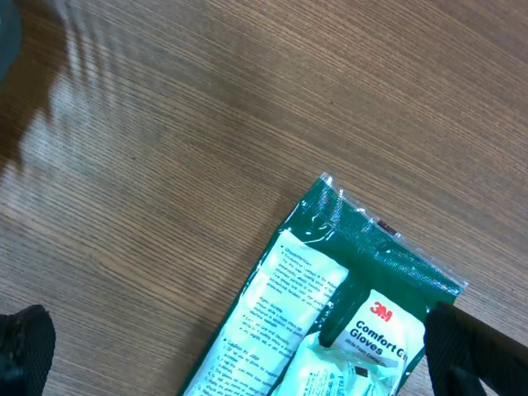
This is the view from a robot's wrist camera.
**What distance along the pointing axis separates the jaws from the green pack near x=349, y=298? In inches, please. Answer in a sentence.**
The approach depth from the fingertips to the green pack near x=349, y=298 is about 4.4 inches.

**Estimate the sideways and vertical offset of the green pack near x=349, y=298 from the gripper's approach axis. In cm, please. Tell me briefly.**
It's 7.2 centimeters right and 9.0 centimeters down.

